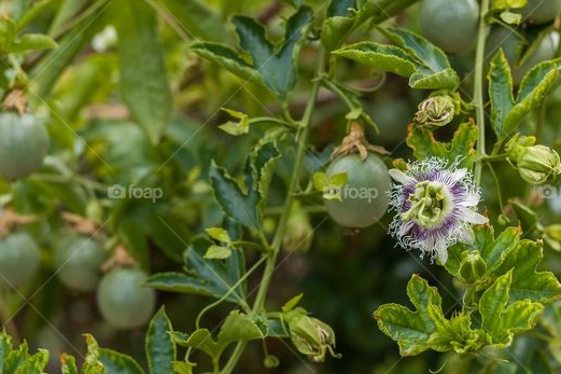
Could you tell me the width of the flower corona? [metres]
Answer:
0.058 metres.
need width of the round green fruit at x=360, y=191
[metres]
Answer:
0.044 metres.
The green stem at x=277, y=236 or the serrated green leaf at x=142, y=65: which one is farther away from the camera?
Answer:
The serrated green leaf.
